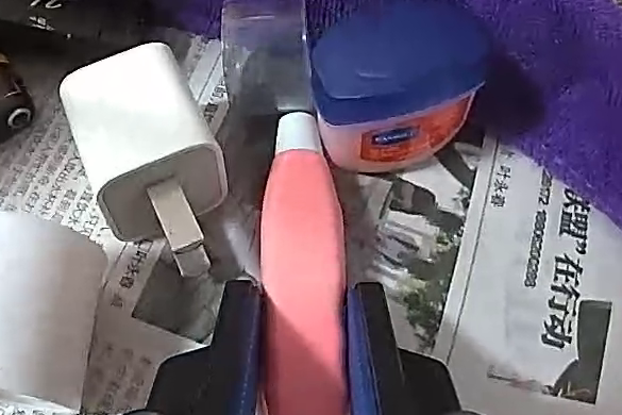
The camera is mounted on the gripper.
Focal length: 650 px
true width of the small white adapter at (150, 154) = 2.5cm
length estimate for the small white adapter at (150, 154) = 4.7cm
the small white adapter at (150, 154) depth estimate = 11.7cm
